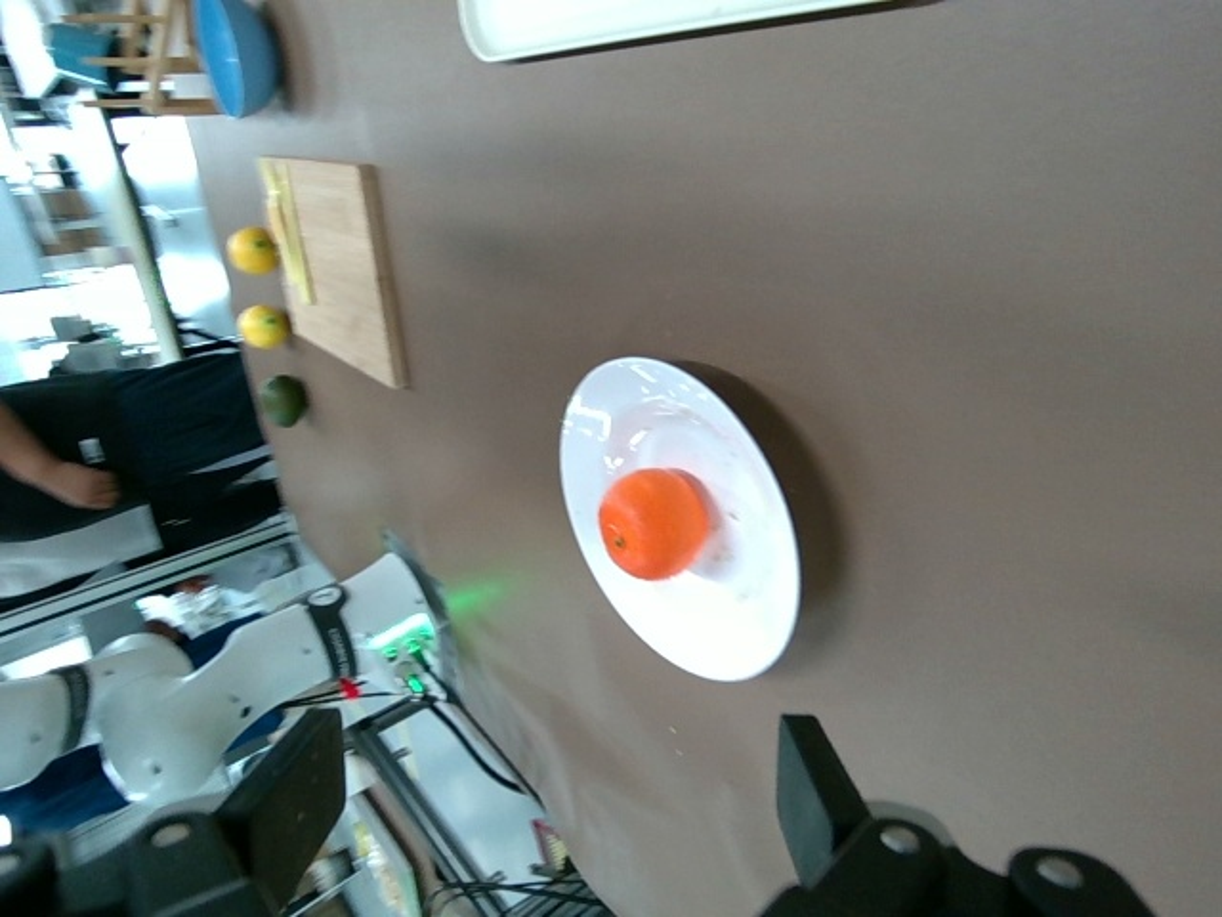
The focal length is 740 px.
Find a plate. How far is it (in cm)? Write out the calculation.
Pixel: (736, 623)
Endpoints: (603, 364), (758, 675)
Apparent span = √((758 − 603)² + (675 − 364)²) = 347 px
Actual span ≈ 21.8 cm
Depth = focal length × actual span / apparent span = 740 × 21.8 / 347 = 46.5 cm
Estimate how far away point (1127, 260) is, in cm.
26.9
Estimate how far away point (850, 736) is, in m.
0.457
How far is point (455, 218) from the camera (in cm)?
64.3
